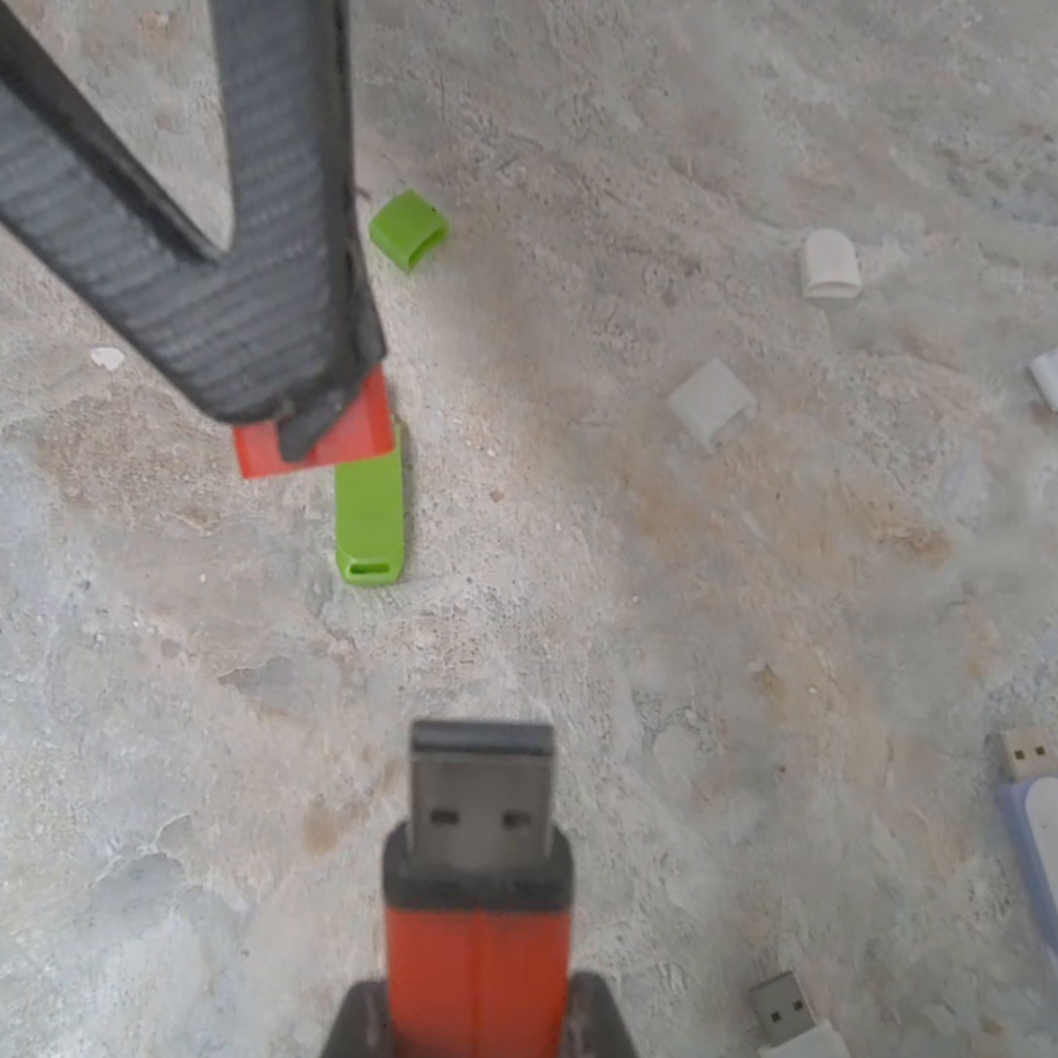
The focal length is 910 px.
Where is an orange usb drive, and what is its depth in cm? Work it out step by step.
Position in the image: (474, 859)
Edge pixels: (388, 938), (570, 938)
Size in the image = 570 - 388 = 182 px
True size ~ 1.6 cm
Distance = focal length * true size / size in the image = 910 * 1.6 / 182 = 8.0 cm
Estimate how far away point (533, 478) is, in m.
0.262
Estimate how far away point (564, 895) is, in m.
0.082
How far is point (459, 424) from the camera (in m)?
0.265
